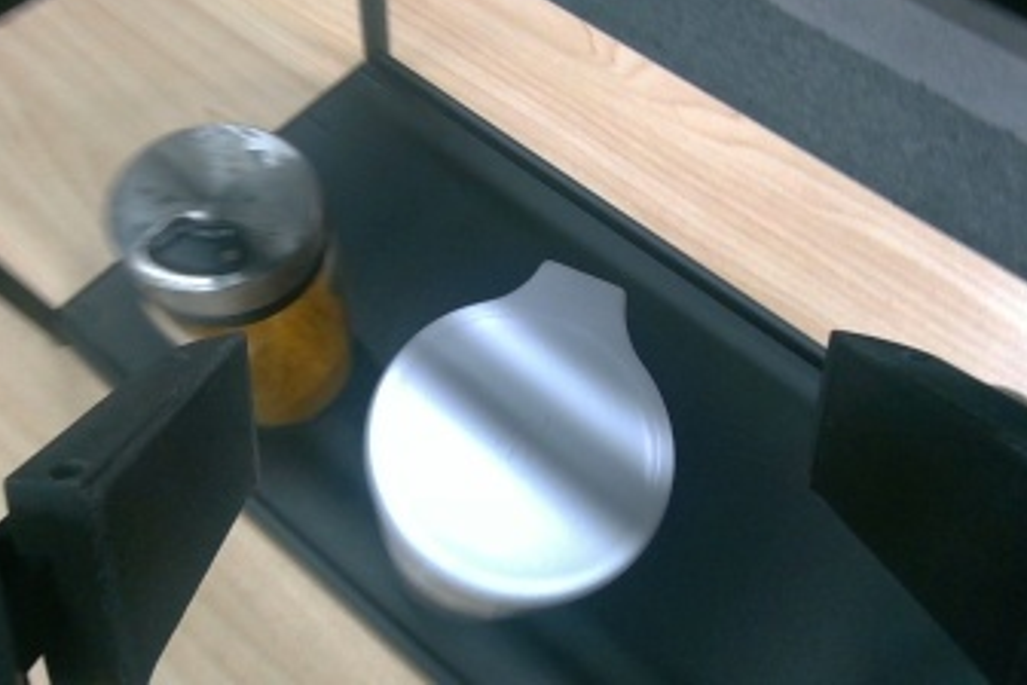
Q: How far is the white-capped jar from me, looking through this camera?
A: Approx. 194 mm
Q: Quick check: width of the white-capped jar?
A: Approx. 90 mm
